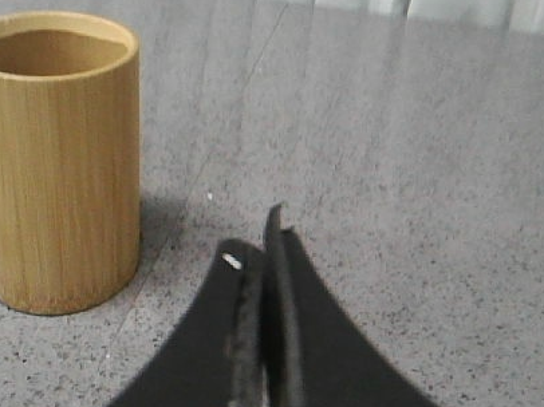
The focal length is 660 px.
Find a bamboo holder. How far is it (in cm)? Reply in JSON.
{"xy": [32, 95], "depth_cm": 27.5}
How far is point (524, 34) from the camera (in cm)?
73.2
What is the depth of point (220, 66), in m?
0.609
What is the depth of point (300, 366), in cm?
7.4
